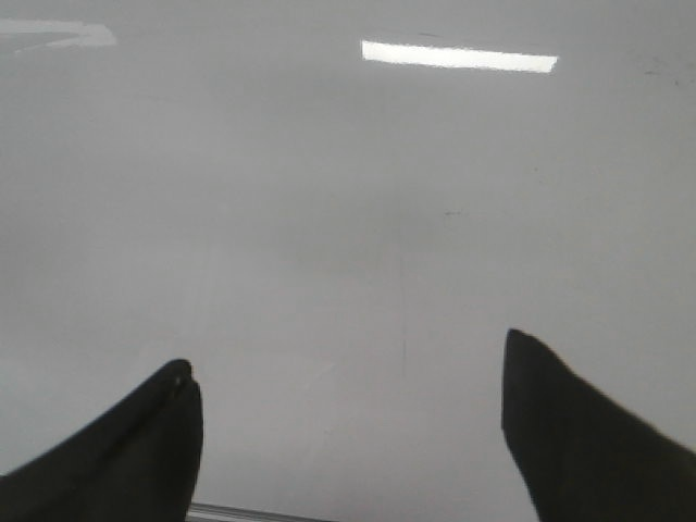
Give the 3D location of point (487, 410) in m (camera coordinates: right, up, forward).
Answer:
(0.096, -0.108, 0.360)

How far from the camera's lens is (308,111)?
31.3cm

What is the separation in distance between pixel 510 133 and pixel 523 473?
23.0 cm

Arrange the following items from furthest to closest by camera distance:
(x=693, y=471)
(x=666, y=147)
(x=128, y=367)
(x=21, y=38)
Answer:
(x=128, y=367)
(x=21, y=38)
(x=666, y=147)
(x=693, y=471)

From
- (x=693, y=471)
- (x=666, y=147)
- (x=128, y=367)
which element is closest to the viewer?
(x=693, y=471)

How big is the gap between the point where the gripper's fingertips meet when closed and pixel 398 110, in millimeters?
222

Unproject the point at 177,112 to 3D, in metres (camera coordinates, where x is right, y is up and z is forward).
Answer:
(-0.100, 0.082, 0.323)

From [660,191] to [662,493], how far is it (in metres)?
0.28

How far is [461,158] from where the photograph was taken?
1.018ft

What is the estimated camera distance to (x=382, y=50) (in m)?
0.30

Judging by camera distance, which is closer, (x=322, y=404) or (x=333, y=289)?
(x=333, y=289)

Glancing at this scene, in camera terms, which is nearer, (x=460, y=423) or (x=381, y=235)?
(x=381, y=235)

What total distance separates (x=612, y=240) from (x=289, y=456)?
263mm

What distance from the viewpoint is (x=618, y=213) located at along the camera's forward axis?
0.31 meters

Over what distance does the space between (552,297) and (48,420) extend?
0.37 metres

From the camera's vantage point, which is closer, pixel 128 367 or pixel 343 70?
pixel 343 70

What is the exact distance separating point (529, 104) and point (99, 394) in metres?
0.35

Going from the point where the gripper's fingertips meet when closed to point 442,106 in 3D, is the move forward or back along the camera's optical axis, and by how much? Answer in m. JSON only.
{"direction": "forward", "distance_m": 0.186}

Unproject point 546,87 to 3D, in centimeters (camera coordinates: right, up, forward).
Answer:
(11.0, 8.7, 29.3)

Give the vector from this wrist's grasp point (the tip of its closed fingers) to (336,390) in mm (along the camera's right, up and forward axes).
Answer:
(-9, -66, 254)

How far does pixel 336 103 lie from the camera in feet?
1.02

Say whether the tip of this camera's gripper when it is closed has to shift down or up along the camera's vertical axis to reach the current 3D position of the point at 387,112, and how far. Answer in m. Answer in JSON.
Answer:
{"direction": "up", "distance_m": 0.110}

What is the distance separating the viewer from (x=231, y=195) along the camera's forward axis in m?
0.34

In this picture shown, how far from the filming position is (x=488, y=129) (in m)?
0.30

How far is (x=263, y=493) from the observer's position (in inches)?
16.01

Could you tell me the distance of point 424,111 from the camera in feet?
1.00

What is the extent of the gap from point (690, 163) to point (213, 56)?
0.894ft
